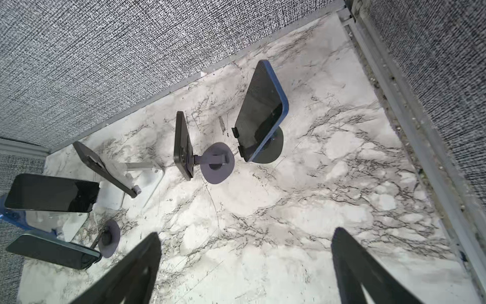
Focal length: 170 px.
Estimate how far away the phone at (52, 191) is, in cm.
37.1
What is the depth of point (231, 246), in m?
0.321
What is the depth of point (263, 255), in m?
0.295
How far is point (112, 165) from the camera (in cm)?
34.4
